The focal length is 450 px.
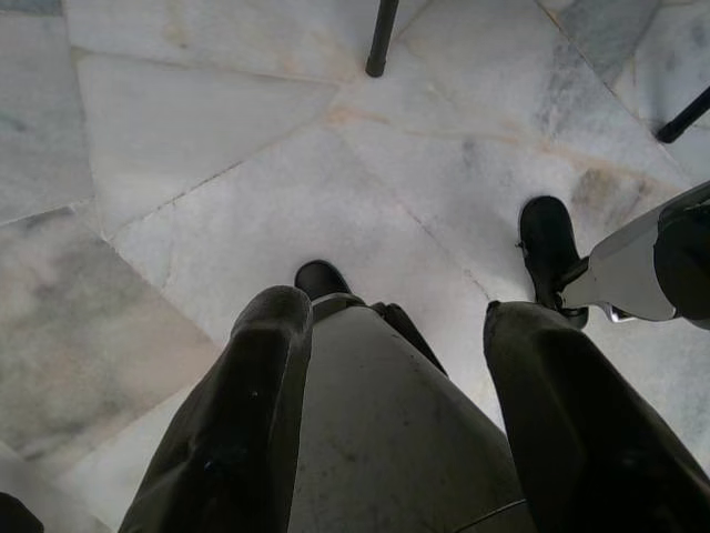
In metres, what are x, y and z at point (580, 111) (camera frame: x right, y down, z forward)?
(0.311, -0.219, 0.621)

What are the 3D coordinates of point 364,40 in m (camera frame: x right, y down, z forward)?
(0.008, -0.302, 0.591)

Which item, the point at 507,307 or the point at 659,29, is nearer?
the point at 507,307

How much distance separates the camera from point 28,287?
0.60 metres

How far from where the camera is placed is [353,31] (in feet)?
1.93

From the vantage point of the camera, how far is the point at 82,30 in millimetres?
570

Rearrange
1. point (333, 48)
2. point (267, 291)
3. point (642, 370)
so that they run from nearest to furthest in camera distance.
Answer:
point (267, 291)
point (333, 48)
point (642, 370)

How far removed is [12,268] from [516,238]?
0.69 meters

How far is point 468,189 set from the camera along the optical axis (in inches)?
24.68

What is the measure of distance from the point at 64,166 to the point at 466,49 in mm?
558

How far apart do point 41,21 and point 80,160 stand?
0.18 m

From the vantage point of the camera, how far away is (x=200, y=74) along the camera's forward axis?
585 mm

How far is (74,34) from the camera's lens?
22.43 inches

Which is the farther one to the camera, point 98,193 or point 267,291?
point 98,193

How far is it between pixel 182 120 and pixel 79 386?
39.5cm

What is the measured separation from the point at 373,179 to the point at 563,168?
270 millimetres

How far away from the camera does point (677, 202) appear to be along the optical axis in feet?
1.16

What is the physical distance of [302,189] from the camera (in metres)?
0.61

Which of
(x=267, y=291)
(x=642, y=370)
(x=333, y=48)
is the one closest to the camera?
(x=267, y=291)

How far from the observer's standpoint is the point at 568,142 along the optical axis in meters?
0.63

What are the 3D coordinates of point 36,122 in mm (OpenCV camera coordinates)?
(-420, -190, 579)

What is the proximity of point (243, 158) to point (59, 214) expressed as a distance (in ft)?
0.84
